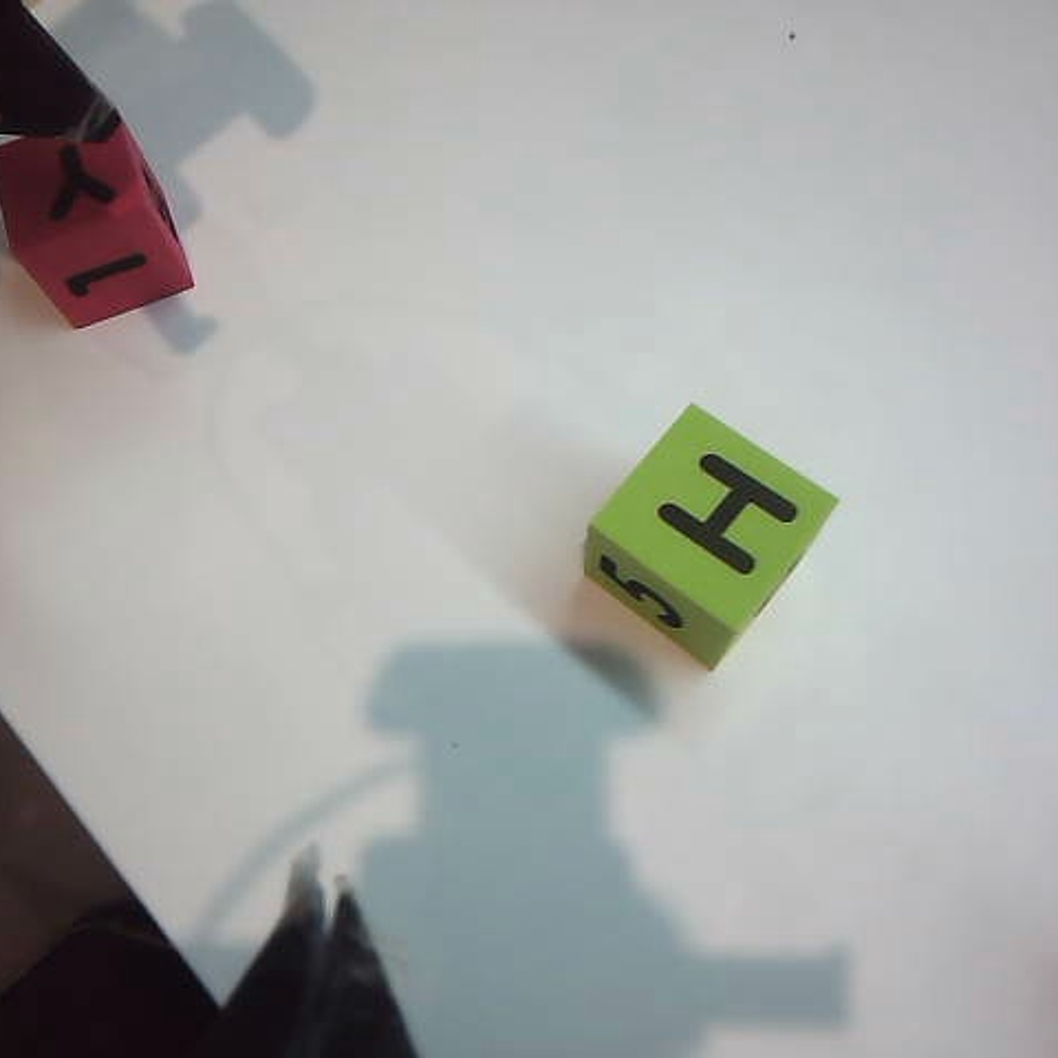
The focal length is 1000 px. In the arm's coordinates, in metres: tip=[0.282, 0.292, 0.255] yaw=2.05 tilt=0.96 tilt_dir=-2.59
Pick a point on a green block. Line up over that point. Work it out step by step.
Green block: at (708, 523)
Spot straight below the gripper: (475, 947)
Gap right in the image ≈ 0.071 m
Gap up in the image ≈ 0.113 m
Image right, in the arm's axes = (cos(yaw), sin(yaw)) = (cos(2.05), sin(2.05)) = (-0.461, 0.887)
Image up, in the arm's axes = (-sin(yaw), cos(yaw)) = (-0.887, -0.461)
Move = gap right × image right + gap up × image up = 0.071 × (-0.461, 0.887) + 0.113 × (-0.887, -0.461) = (-0.133, 0.011) m
New position = tip + move = (0.282, 0.292) + (-0.133, 0.011) = (0.149, 0.303) m
Distance to move = √((-0.133)² + 0.011²) = 0.133 m
Already lined up (within 0.02 m)? 0.133 ≥ 0.02, so no
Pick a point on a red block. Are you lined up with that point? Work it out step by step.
Red block: at (91, 232)
Spot straight below the gripper: (475, 947)
Gap right in the image ≈ -0.132 m
Gap up in the image ≈ 0.230 m
Image right, in the arm's axes = (cos(yaw), sin(yaw)) = (cos(2.05), sin(2.05)) = (-0.461, 0.887)
Image up, in the arm's axes = (-sin(yaw), cos(yaw)) = (-0.887, -0.461)
Move = gap right × image right + gap up × image up = -0.132 × (-0.461, 0.887) + 0.230 × (-0.887, -0.461) = (-0.143, -0.223) m
New position = tip + move = (0.282, 0.292) + (-0.143, -0.223) = (0.139, 0.069) m
Distance to move = √((-0.143)² + (-0.223)²) = 0.265 m
Lined up (within 0.02 m)? 0.265 ≥ 0.02, so no
